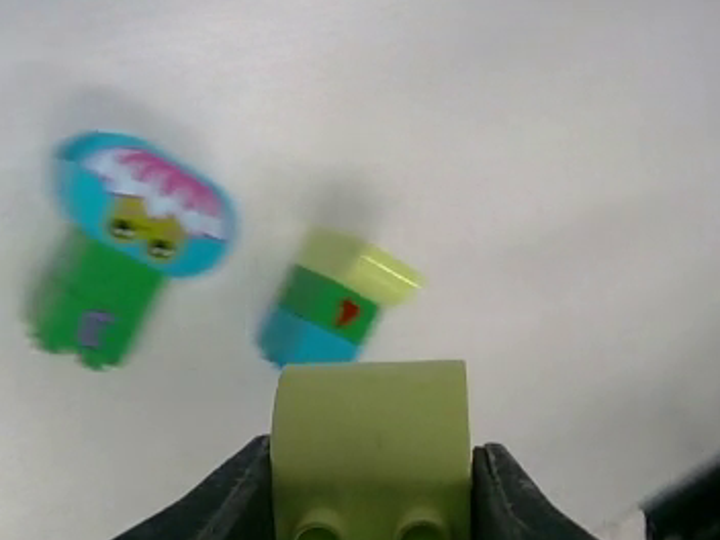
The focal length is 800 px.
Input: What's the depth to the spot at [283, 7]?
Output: 13.1in
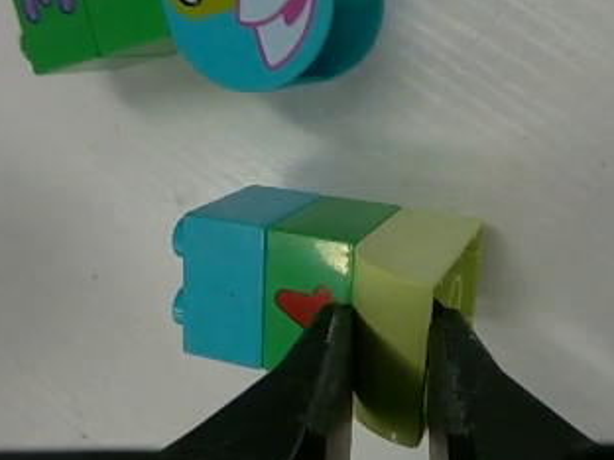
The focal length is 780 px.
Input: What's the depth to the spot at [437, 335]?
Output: 4.9in
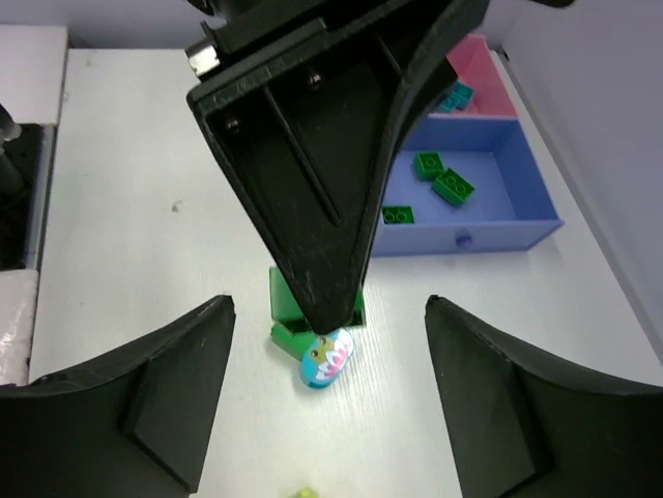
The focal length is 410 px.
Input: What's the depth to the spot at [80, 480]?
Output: 2.6in
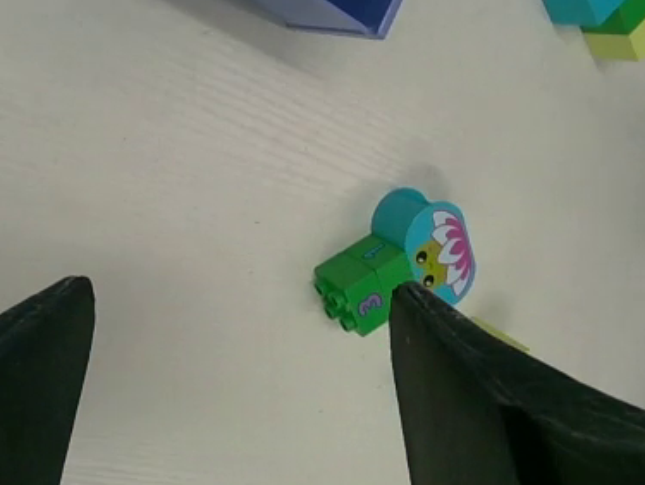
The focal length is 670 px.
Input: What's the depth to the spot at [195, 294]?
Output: 12.9in
